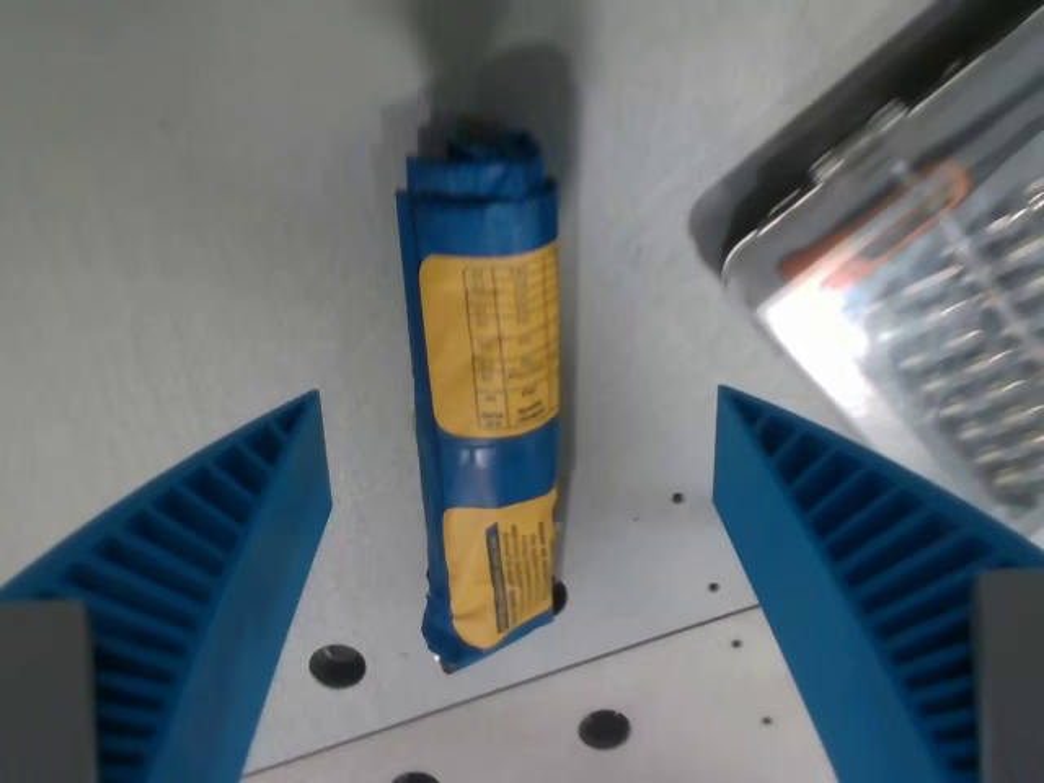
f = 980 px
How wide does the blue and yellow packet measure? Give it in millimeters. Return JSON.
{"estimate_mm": 39}

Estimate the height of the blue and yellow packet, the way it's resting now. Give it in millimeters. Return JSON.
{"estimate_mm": 30}

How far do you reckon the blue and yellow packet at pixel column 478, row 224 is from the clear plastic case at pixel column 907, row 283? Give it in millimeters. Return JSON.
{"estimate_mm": 108}

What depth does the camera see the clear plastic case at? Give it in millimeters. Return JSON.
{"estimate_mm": 246}

